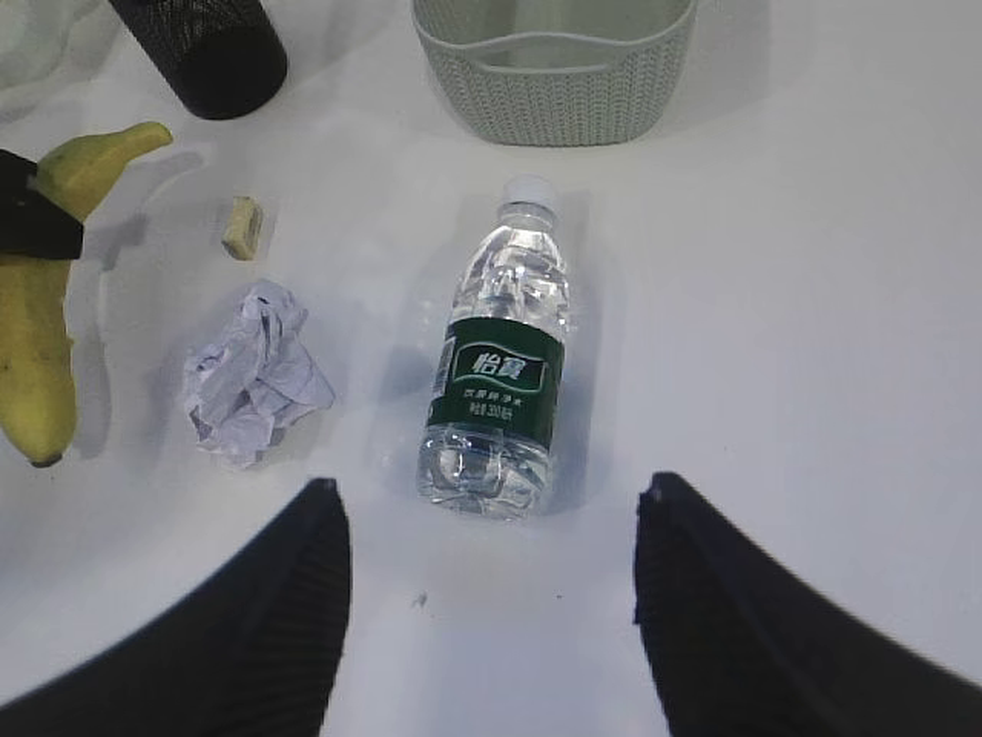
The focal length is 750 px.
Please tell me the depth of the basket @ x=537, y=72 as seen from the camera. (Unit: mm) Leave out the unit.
386

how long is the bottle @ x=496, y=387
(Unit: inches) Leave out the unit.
7.0

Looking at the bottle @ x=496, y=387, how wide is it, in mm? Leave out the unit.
57

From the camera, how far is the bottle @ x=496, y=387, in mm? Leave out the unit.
338

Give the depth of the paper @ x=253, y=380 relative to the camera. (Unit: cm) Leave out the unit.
37.5

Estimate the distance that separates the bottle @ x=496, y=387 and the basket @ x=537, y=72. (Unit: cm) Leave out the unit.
16.6

